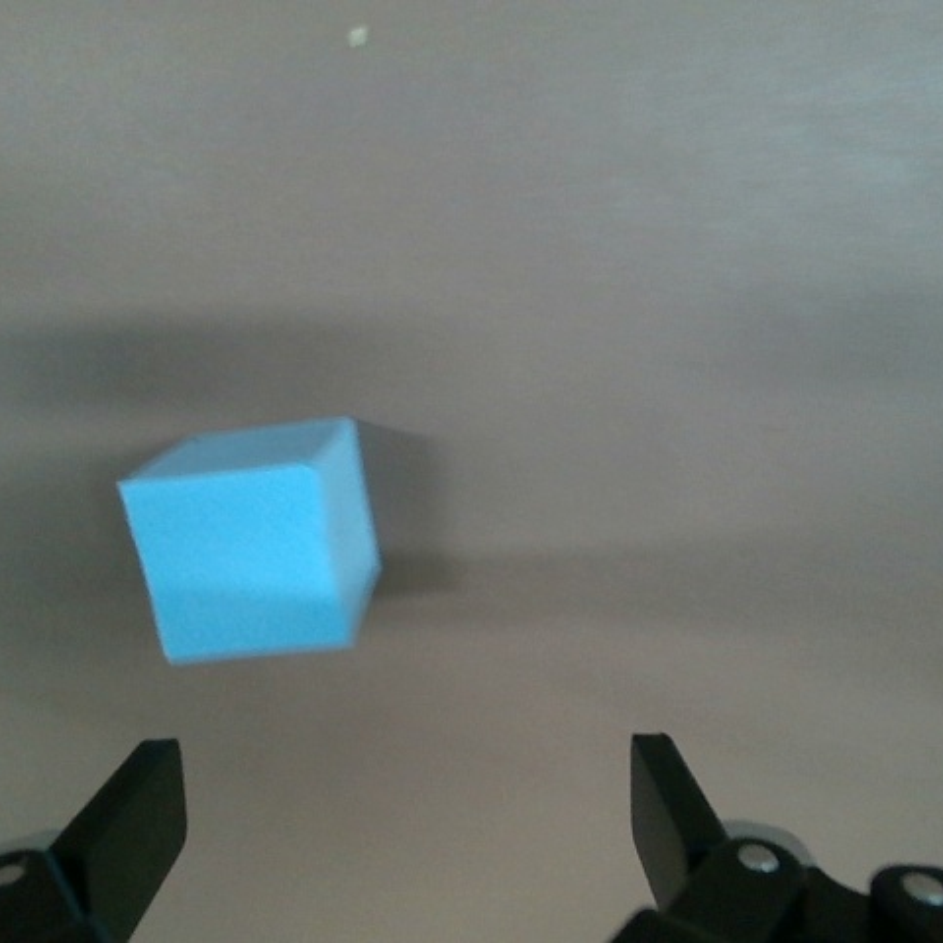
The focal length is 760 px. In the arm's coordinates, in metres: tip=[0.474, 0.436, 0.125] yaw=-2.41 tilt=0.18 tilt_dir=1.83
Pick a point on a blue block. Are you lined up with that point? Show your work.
Blue block: pixel (250, 521)
Where the gripper would land: (453, 543)
Offset right in the image ≈ -0.050 m
Offset up in the image ≈ 0.034 m
Image right, in the arm's axes = (cos(yaw), sin(yaw)) = (cos(-2.41), sin(-2.41)) = (-0.744, -0.668)
Image up, in the arm's axes = (-sin(yaw), cos(yaw)) = (0.668, -0.744)
Move = offset right × image right + offset up × image up = -0.050 × (-0.744, -0.668) + 0.034 × (0.668, -0.744) = (0.060, 0.008) m
New position = tip + move = (0.474, 0.436) + (0.060, 0.008) = (0.534, 0.444) m
Length of the move = √(0.060² + 0.008²) = 0.061 m
Lined up (within 0.02 m)? 0.061 ≥ 0.02, so no
